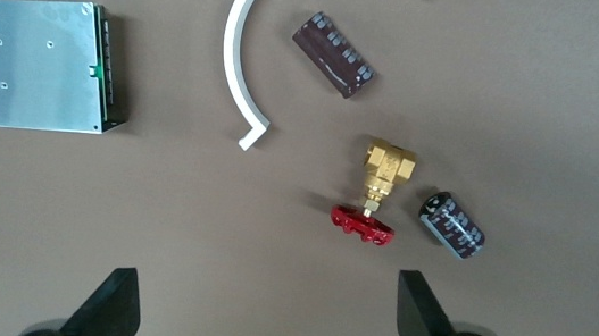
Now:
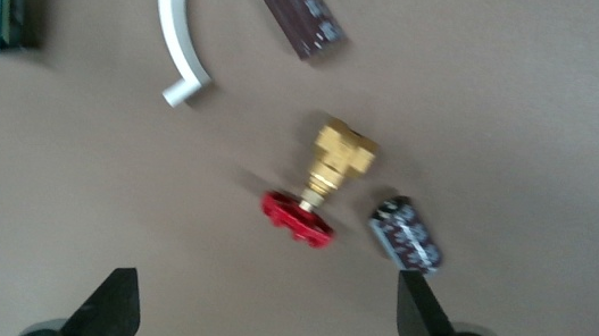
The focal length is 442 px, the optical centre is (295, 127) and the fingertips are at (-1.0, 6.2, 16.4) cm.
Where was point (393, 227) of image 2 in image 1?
[440, 218]
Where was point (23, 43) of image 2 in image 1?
[114, 119]
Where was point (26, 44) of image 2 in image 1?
[117, 120]
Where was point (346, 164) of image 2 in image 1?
[393, 173]
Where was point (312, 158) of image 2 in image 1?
[366, 174]
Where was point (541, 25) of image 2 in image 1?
[531, 38]
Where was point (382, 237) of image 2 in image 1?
[433, 228]
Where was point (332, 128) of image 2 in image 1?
[378, 147]
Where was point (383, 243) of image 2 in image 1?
[434, 232]
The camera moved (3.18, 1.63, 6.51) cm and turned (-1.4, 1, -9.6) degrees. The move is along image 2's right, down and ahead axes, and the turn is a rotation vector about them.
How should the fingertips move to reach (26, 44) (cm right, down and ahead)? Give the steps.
Same point in image 1: (117, 120)
Lens distortion: small
With the camera's turn undone = (117, 120) rotated by (1.4, -1, 9.6) degrees = (112, 79)
Shift in x = 112 − 26 = 86 px
Pixels from centre = 112 − 295 = -183 px
Depth = (focal length × move right − pixels from centre × move ahead) ÷ shift = (442 × 3.18 − (-183) × 6.51) ÷ 86 = (1405.56 − (-1191.33)) ÷ 86 = 2596.89 ÷ 86 = 30.2 cm
Right of the camera ≈ -18.6 cm
Down from the camera ≈ -5.7 cm
From the fingertips = (right, down, depth) − fingertips = (-18.6, -5.7, 30.2) − (-1.0, 6.2, 16.4) = (-17.6, -11.9, 13.8) cm
If I closed now, would that point be between the fingertips? no
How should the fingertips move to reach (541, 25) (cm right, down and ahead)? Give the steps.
Same point in image 1: (531, 38)
Lens distortion: small
With the camera's turn undone = (531, 38) rotated by (1.4, -1, 9.6) degrees = (534, 67)
Shift in y = 67 − 25 = 42 px
Pixels from centre = 67 − 127 = -60 px
Depth = (focal length × move down − pixels from centre × move ahead) ÷ shift = (442 × 1.63 − (-60) × 6.51) ÷ 42 = (720.46 − (-390.6)) ÷ 42 = 1111.06 ÷ 42 = 26.5 cm
Right of the camera ≈ 14.9 cm
Down from the camera ≈ -6.2 cm
From the fingertips = (right, down, depth) − fingertips = (14.9, -6.2, 26.5) − (-1.0, 6.2, 16.4) = (15.9, -12.4, 10.1) cm
If I closed now, would that point be between the fingertips? no
